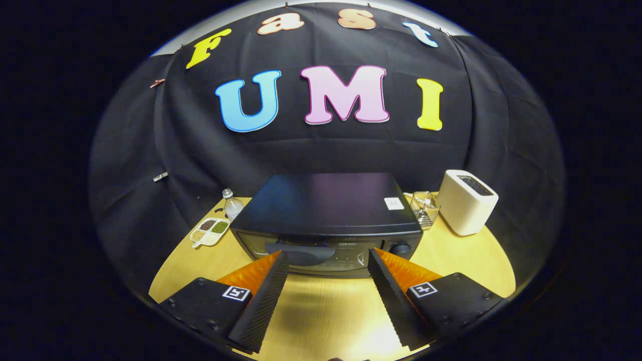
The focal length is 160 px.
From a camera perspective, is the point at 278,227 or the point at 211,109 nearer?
the point at 278,227

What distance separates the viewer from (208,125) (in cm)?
61.0

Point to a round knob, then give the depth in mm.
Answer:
(400, 248), 212 mm

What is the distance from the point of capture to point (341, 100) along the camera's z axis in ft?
1.898

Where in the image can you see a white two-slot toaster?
[468,208]

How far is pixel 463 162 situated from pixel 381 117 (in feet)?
1.898

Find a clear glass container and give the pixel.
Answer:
[424, 208]

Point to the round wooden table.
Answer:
[471, 260]

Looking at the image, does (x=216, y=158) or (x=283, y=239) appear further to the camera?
(x=216, y=158)

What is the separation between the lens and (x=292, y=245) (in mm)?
224

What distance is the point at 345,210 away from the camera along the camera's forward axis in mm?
267

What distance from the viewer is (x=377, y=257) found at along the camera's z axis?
118 mm

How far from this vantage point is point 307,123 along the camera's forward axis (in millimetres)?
628

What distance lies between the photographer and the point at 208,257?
0.366m

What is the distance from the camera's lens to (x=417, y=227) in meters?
0.208

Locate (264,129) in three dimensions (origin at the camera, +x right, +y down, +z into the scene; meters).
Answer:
(-0.239, -0.250, 0.642)

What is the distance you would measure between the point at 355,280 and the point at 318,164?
532mm

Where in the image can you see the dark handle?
(301, 250)

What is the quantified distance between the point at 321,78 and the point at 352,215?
605 millimetres

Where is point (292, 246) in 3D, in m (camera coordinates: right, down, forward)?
(-0.042, 0.111, 0.222)

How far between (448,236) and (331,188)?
1.316ft

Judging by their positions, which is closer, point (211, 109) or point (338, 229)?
point (338, 229)

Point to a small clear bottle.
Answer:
[232,204]
